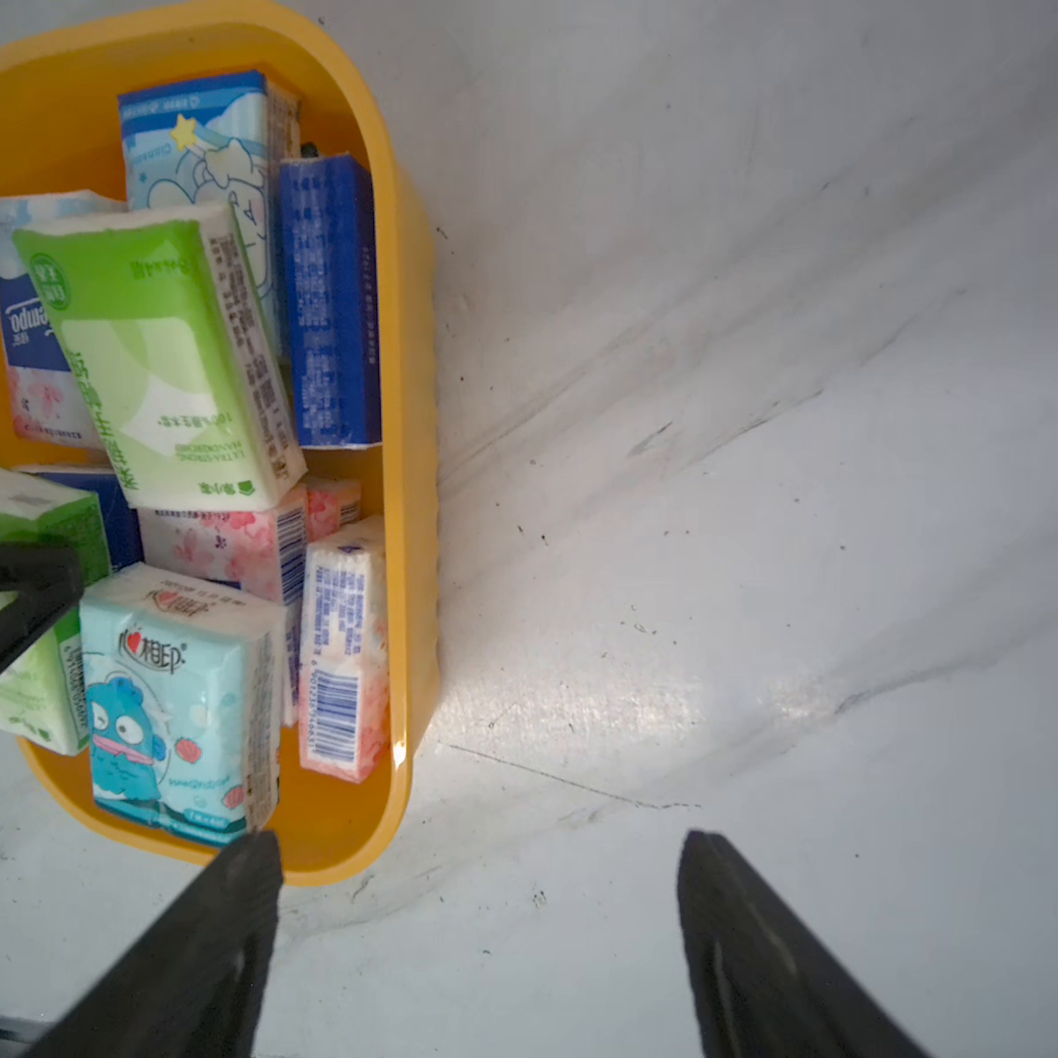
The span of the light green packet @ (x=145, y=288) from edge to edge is 0.05 m.
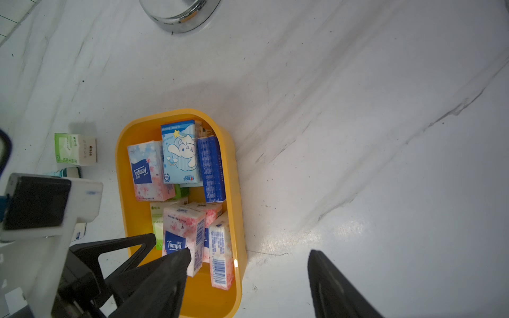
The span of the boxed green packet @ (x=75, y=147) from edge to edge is 0.05 m.
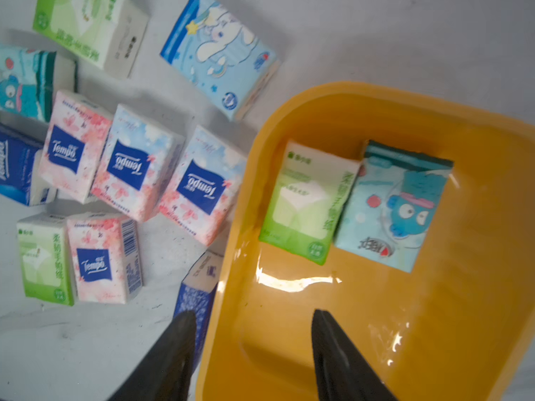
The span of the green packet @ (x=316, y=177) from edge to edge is 0.05 m.
